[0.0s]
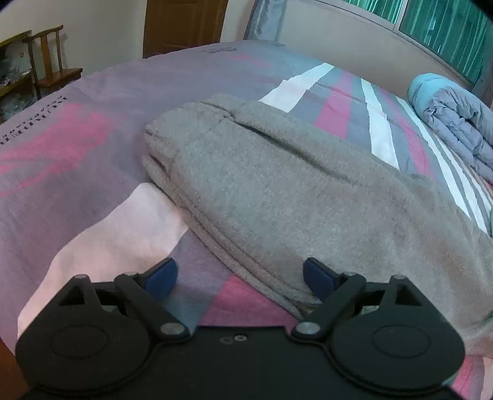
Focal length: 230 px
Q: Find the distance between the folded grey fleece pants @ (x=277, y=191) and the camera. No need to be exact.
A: 17 cm
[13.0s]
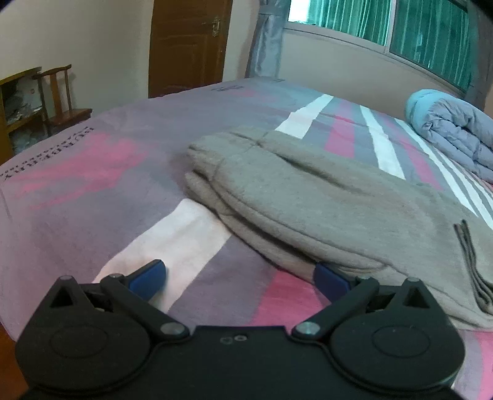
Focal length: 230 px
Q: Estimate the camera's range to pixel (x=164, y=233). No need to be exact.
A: 16 cm
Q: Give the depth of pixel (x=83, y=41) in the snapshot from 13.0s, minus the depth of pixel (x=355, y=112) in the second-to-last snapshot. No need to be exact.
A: 74 cm
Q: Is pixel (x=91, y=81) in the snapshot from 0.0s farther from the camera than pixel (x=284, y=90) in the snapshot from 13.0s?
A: No
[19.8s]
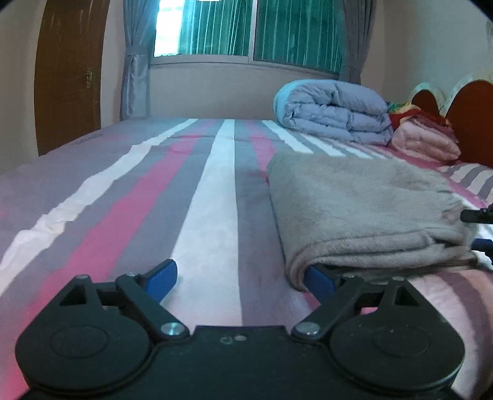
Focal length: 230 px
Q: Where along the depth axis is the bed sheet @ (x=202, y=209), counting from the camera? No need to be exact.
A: 26 cm
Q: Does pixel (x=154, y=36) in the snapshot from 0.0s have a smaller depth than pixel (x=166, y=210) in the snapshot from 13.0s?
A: No
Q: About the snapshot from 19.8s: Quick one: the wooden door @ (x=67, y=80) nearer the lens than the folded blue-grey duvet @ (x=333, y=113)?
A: No
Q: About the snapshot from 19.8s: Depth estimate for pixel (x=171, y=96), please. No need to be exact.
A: 161 cm
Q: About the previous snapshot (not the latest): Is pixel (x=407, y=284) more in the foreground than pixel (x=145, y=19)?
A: Yes
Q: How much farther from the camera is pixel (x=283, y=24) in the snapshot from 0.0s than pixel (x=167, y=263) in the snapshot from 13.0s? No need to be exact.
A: 112 cm
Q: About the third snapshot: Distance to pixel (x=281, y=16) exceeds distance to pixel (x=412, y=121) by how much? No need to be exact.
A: 62 cm
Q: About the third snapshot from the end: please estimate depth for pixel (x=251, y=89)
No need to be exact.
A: 36 cm
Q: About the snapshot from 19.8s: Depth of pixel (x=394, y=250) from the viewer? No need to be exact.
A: 13 cm
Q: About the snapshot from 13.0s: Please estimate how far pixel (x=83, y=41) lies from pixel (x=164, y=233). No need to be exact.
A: 213 cm
